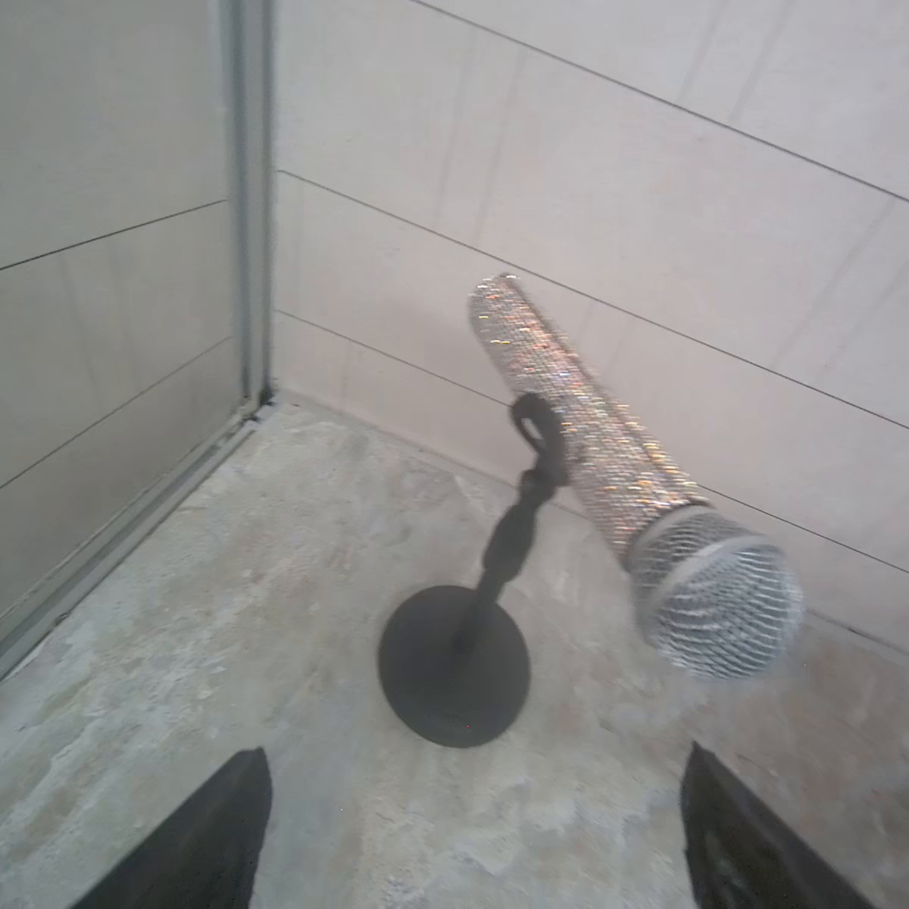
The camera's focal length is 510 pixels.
- In the direction the gripper is pointing, how far off is the black round stand seen at (454, 667)? Tell me briefly.
- Roughly 19.8 cm ahead of the tips.
- Looking at the image, is the black round stand seen at (454, 667) situated on the gripper's left or right? Tell me briefly.
- Left.
